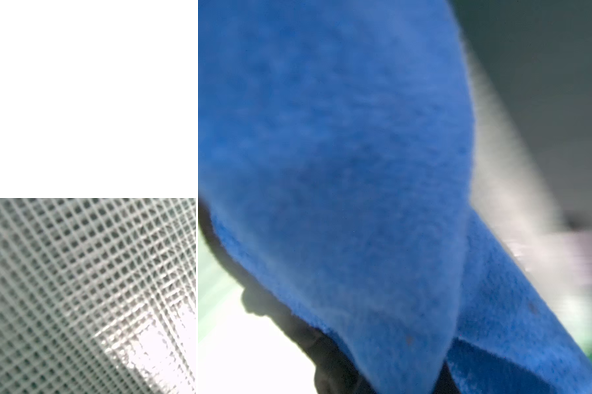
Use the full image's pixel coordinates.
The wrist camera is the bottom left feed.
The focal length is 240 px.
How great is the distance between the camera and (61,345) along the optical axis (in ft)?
0.267

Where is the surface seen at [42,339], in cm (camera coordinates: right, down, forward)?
(-1.5, 1.2, 8.1)

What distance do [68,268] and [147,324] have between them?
3.0 centimetres

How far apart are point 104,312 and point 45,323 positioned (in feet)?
0.056

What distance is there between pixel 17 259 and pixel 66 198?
21mm

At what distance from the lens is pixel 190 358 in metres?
0.086

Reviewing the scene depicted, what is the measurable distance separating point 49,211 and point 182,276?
0.044 meters

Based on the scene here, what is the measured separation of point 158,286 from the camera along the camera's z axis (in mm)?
80

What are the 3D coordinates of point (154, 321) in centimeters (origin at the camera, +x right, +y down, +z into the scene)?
(2.0, 0.8, 8.2)

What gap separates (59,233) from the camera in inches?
2.93

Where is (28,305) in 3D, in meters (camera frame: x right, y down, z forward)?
(-0.018, 0.003, 0.078)

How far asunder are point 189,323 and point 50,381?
4.9cm

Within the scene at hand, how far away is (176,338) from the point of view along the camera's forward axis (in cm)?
8.4

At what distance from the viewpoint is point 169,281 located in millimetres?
79

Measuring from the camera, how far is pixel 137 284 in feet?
0.257

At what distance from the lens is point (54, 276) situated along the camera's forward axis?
3.02 inches

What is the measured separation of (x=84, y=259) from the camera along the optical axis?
3.00 inches
